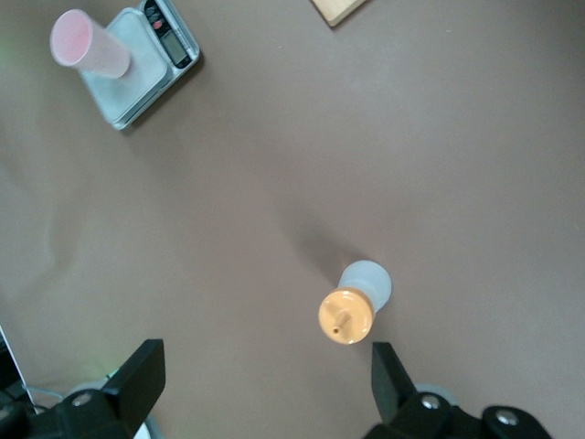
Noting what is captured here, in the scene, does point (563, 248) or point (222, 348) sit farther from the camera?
point (222, 348)

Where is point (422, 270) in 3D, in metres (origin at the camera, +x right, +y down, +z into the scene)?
(0.172, 0.066, 0.474)

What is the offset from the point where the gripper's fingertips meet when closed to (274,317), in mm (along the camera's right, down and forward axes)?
(-20, 89, 382)

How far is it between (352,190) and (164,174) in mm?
321

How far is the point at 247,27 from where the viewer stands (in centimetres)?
54.5

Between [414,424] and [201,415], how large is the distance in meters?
0.602

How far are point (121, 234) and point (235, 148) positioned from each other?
27.2 centimetres

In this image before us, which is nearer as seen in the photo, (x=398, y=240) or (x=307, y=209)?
(x=398, y=240)

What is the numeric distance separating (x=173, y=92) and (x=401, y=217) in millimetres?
423

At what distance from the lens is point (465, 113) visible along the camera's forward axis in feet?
1.481

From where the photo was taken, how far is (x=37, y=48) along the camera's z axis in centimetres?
69.0

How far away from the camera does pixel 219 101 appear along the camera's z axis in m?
0.564

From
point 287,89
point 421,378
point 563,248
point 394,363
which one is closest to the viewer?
point 394,363

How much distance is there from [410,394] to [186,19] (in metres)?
0.644

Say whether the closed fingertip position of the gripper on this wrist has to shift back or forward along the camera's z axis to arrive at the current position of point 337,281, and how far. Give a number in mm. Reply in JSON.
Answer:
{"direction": "forward", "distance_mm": 348}

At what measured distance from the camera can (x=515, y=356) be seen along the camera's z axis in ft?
1.448

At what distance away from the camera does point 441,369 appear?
0.470 meters

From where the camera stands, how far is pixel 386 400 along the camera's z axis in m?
0.126

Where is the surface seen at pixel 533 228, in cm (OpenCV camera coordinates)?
(29.3, 0.9, 43.1)

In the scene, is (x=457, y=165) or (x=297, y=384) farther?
(x=297, y=384)

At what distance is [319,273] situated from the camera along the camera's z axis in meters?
0.520

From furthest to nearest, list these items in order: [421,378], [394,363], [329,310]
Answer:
[421,378], [329,310], [394,363]

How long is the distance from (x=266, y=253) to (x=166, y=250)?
0.186 meters

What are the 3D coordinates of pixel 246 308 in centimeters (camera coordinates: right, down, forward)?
(-7.7, 13.9, 56.0)

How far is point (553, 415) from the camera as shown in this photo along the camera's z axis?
16.93 inches

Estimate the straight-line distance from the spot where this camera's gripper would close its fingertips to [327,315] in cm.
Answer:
19.6

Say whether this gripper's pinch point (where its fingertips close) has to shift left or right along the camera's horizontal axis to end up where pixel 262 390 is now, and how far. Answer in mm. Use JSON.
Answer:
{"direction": "left", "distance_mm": 40}
